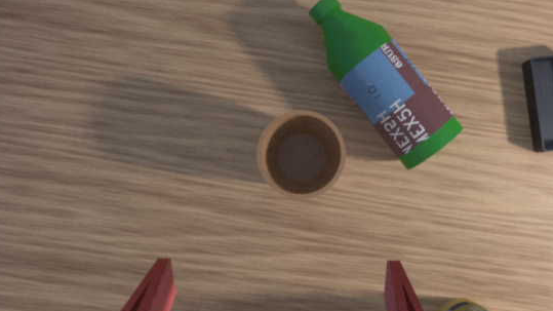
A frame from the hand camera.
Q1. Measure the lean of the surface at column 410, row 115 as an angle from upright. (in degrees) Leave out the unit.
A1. 79

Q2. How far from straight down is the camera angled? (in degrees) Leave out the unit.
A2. 4

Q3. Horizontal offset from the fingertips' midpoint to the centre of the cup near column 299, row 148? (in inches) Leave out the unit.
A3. 1.9

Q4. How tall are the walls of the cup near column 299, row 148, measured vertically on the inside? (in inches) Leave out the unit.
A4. 3.1

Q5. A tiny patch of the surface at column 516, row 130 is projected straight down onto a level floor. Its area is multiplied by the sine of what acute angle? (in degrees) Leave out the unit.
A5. 90

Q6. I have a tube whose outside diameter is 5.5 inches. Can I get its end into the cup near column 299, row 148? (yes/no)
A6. No.

